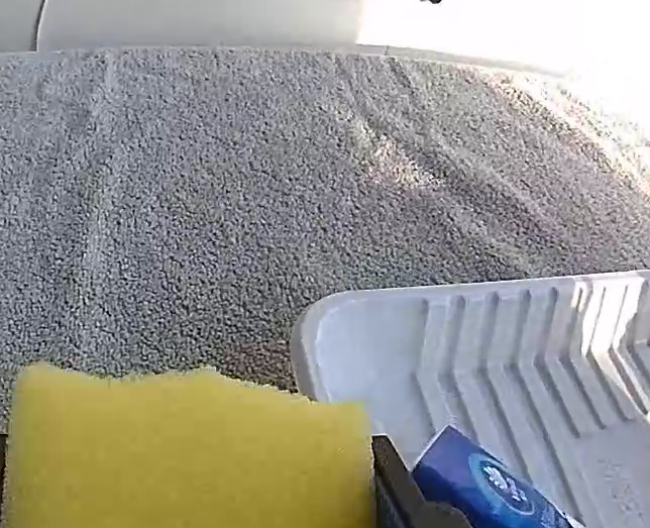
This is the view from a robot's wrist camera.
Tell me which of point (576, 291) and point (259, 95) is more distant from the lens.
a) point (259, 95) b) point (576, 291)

a

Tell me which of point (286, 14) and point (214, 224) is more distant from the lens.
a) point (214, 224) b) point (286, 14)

b

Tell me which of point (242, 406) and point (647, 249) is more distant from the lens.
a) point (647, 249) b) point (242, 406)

a

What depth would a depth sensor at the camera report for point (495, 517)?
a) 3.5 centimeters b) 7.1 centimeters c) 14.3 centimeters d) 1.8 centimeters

c

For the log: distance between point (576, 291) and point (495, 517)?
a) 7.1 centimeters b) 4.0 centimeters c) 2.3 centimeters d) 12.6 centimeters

d

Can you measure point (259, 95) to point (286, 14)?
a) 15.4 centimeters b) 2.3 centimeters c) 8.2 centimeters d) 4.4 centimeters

a

